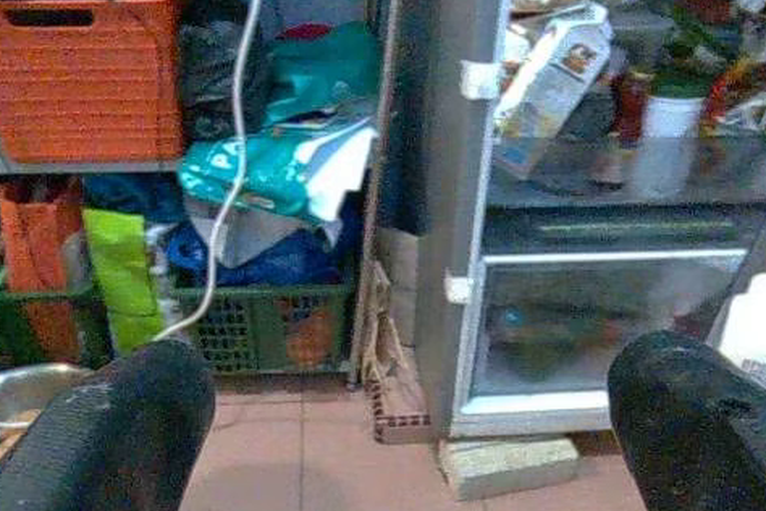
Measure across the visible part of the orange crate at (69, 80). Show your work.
Physical size ≈ 19.5 cm
Opposite edges: (65, 0), (74, 161)
Apparent size = √((74 - 65)² + (161 - 0)²) = 161 px
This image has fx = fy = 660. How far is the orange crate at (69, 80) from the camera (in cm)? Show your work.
Distance from the camera = focal length · physical size / apparent size = 660 · 19.5 / 161 = 79.9 cm
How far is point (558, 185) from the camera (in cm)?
89.3
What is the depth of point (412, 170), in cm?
98.9
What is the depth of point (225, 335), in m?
1.034
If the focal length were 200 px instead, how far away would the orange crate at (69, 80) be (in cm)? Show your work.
Distance from the camera = focal length · physical size / apparent size = 200 · 19.5 / 161 = 24.2 cm
